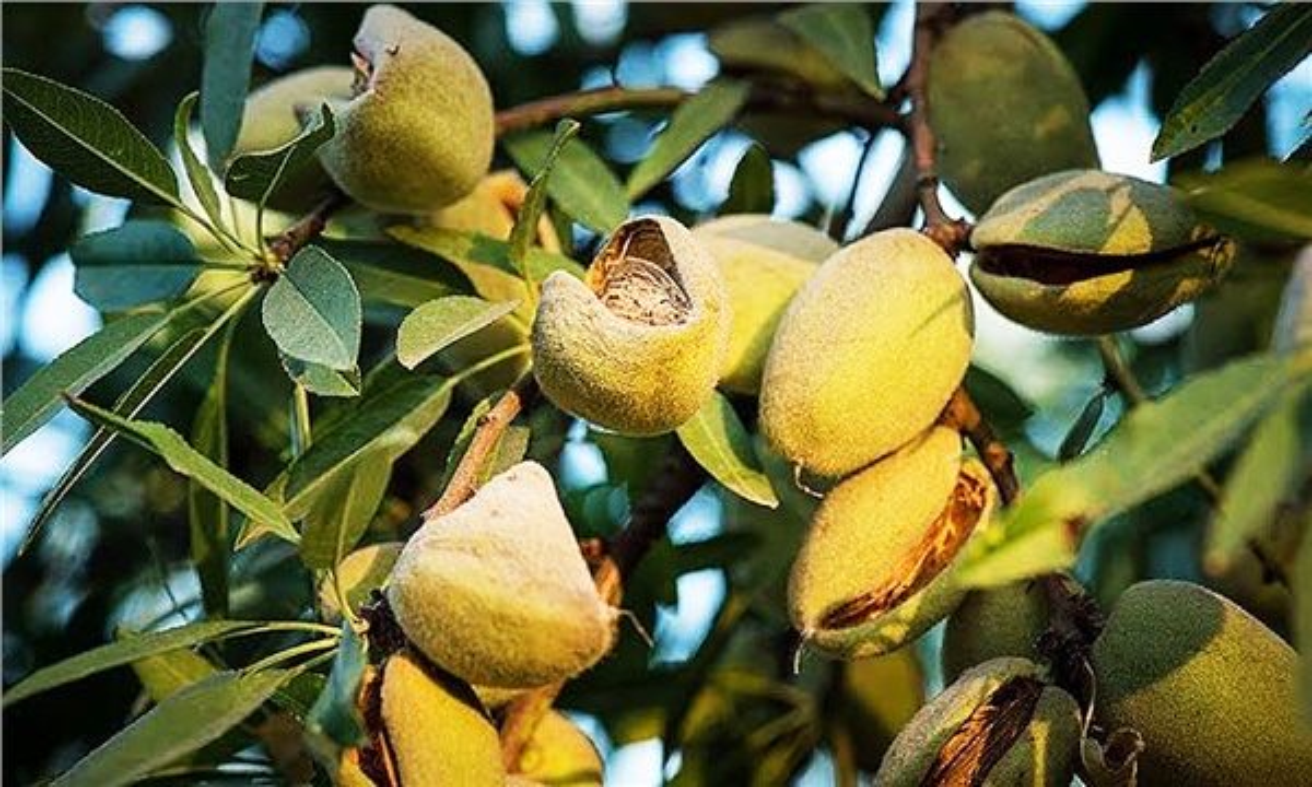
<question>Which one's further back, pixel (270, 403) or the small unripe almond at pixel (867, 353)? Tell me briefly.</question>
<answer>Pixel (270, 403) is farther.</answer>
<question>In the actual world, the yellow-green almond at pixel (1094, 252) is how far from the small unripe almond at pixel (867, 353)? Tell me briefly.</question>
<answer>Close to 39 mm.</answer>
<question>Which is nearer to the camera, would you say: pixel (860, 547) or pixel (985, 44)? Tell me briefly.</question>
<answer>Pixel (860, 547) is nearer the lens.</answer>
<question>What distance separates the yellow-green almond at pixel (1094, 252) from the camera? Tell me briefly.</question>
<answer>Depth: 476 mm.</answer>
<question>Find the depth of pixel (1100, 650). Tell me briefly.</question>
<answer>Somewhere near 455 mm.</answer>
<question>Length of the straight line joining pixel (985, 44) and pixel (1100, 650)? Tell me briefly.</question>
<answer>Straight line: 156 mm.</answer>
